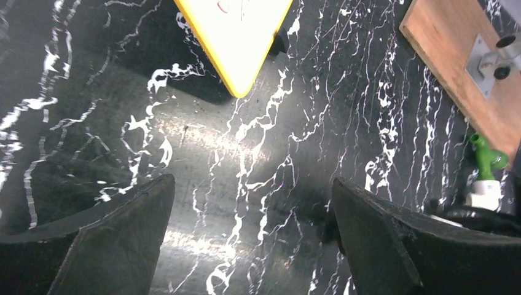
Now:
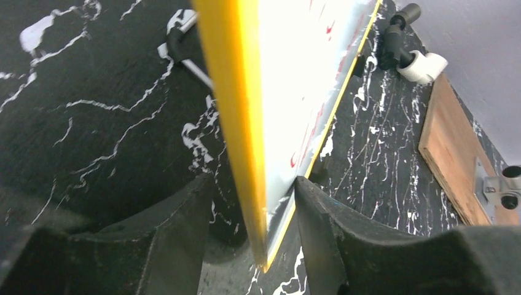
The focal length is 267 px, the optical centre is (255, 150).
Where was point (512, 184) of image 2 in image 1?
[505, 53]
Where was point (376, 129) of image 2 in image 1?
[348, 12]
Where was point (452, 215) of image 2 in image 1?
[436, 89]
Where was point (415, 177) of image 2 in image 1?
[391, 54]
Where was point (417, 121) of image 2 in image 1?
[401, 3]
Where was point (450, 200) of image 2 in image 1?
[434, 74]
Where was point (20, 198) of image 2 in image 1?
[94, 57]
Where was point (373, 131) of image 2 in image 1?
[344, 13]
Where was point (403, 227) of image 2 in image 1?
[373, 93]
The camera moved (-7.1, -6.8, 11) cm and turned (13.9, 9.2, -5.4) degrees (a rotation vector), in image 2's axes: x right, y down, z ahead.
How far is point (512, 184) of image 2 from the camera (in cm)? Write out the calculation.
In image 1: (505, 53)
Lens distortion: small
Corrected for the turn = (505, 53) rotated by (-13.9, -9.2, 5.4) degrees = (430, 147)
Disparity in x = 430 - 512 = -82 px
Pixels from centre = 430 - 255 = 175 px
Depth = (focal length * move right - pixels from centre * move ahead) / disparity = (267 * (-7.1) - 175 * 11) / (-82) = (-1895.7 - 1925) / (-82) = -3820.7 / (-82) = 46.6 cm
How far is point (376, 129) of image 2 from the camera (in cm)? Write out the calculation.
In image 1: (348, 12)
Lens distortion: small
Corrected for the turn = (348, 12) rotated by (-13.9, -9.2, 5.4) degrees = (305, 96)
Disparity in x = 305 - 376 = -71 px
Pixels from centre = 305 - 255 = 50 px
Depth = (focal length * move right - pixels from centre * move ahead) / disparity = (267 * (-7.1) - 50 * 11) / (-71) = (-1895.7 - 550) / (-71) = -2445.7 / (-71) = 34.4 cm
